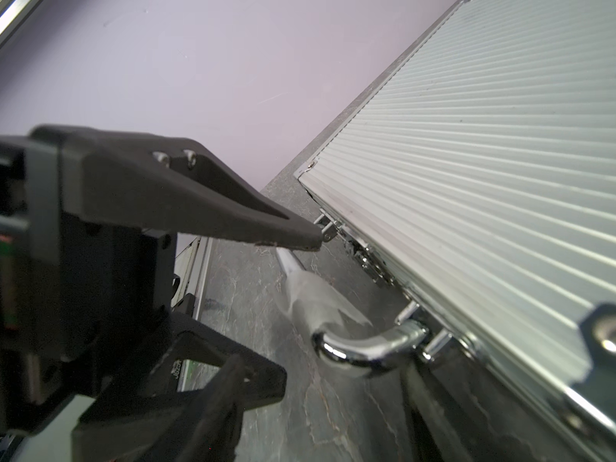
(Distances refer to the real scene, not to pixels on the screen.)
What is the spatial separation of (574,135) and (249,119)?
495 millimetres

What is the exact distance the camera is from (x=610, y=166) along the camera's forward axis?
58 mm

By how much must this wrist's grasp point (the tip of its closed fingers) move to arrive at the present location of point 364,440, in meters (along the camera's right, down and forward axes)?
(0.021, 0.041, 0.023)

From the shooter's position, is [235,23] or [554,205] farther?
[235,23]

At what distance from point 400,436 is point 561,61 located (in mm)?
149

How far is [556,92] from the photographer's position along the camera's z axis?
0.081 meters

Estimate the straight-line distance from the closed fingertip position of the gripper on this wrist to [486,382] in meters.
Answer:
0.066

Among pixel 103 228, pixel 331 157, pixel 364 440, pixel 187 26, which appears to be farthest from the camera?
pixel 187 26

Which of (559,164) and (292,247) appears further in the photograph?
(292,247)

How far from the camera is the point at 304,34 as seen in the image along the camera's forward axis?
45.5 centimetres

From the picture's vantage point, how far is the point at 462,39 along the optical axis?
0.494 feet

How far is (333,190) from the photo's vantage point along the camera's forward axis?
141mm

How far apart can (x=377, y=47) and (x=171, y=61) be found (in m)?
0.369

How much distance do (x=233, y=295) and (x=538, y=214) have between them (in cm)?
28.3

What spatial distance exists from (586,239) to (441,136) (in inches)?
2.63

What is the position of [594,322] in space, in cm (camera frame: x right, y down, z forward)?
(5.2, 1.5, 4.5)

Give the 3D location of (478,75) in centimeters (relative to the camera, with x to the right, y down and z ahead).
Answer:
(8.0, -6.8, 11.6)

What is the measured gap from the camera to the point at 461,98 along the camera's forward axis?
0.114 m

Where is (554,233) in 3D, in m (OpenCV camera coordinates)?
(0.058, 0.001, 0.058)

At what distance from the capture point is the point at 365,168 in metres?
0.132

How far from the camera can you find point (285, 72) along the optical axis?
18.61 inches

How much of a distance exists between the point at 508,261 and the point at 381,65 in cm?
53.6

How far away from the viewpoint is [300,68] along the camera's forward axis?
1.553 feet

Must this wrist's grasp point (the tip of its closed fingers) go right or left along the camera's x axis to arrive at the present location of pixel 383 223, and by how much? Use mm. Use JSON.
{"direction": "right", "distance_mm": 24}

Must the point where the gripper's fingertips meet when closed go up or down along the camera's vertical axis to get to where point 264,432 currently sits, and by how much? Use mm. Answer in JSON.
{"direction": "down", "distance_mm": 65}

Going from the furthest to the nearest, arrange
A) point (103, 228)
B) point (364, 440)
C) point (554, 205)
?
point (364, 440) → point (103, 228) → point (554, 205)

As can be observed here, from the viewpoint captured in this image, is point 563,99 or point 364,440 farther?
point 364,440
